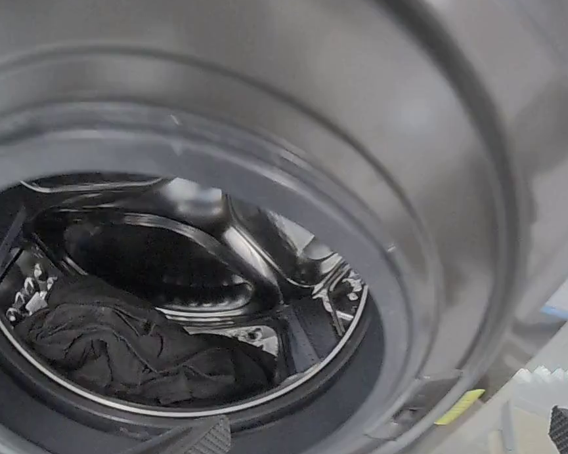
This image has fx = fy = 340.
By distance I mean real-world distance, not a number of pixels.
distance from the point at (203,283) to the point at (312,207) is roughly 43.0 centimeters
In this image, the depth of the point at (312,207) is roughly 13.6 centimeters.
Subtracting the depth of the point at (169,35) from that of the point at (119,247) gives 37.3 centimeters.
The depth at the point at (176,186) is 43.2 centimeters.
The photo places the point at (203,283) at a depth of 53.3 centimeters.
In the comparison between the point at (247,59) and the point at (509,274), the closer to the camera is the point at (247,59).
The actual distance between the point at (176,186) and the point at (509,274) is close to 38.0 centimeters.
